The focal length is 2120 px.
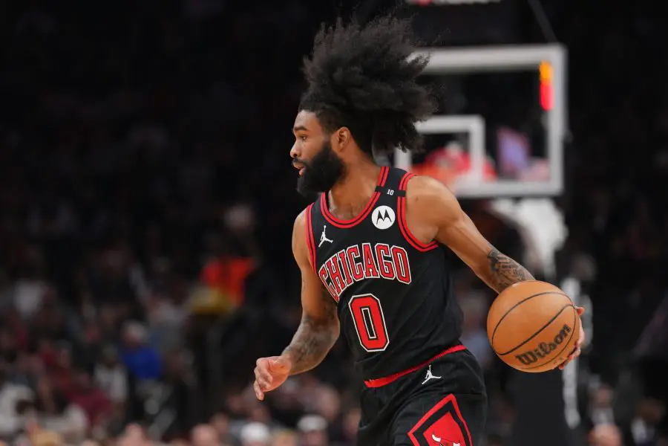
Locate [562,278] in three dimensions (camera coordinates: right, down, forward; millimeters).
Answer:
(1914, 462, 17687)

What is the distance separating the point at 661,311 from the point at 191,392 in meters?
4.98

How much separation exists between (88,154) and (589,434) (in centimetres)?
1301

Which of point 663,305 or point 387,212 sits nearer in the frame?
point 387,212

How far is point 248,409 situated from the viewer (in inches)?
841

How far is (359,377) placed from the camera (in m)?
9.12

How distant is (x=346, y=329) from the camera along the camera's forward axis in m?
8.93

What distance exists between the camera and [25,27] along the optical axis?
32.4m

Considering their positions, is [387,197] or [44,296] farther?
[44,296]

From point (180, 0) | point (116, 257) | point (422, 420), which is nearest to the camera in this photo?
point (422, 420)

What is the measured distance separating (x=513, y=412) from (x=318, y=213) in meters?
11.1

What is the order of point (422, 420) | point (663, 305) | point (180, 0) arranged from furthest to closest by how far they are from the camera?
1. point (180, 0)
2. point (663, 305)
3. point (422, 420)

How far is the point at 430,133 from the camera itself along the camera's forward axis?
18.3 meters

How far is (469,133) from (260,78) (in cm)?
1315

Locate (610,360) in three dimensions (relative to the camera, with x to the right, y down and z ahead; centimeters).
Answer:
(290, 144, 2219)

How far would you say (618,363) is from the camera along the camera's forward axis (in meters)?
22.0

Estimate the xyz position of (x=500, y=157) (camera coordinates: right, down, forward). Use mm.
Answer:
(1428, -563, 18141)

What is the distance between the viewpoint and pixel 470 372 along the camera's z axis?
8.54 meters

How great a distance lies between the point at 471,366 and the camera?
8594 millimetres

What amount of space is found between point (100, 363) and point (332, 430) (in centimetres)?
409

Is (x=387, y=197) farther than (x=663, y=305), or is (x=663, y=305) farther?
(x=663, y=305)

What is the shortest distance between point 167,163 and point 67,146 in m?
1.65

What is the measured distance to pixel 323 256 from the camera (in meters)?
8.82
